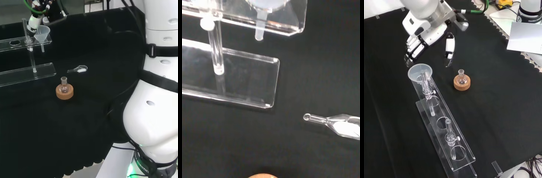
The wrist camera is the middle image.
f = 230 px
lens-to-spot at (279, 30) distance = 22 cm
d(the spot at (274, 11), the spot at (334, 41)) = 27 cm
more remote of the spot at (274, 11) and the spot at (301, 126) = the spot at (301, 126)
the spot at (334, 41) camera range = 46 cm
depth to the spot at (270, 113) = 37 cm
